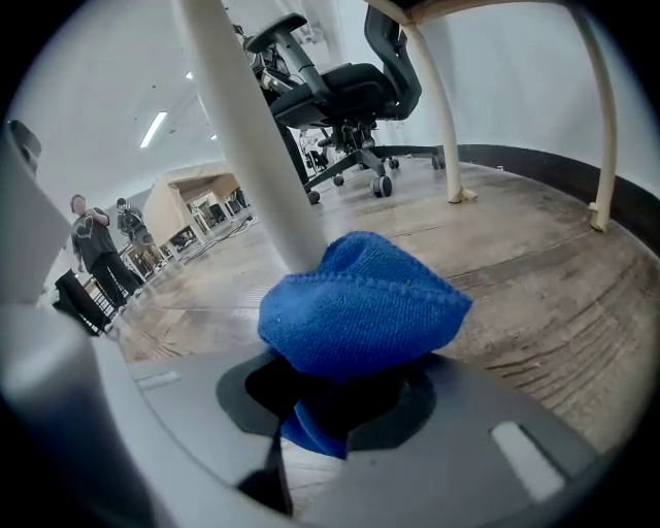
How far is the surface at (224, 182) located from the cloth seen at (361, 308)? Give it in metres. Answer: 2.546 meters
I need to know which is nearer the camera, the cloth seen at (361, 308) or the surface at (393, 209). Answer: the cloth seen at (361, 308)
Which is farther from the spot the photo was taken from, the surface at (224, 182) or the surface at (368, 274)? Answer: the surface at (224, 182)
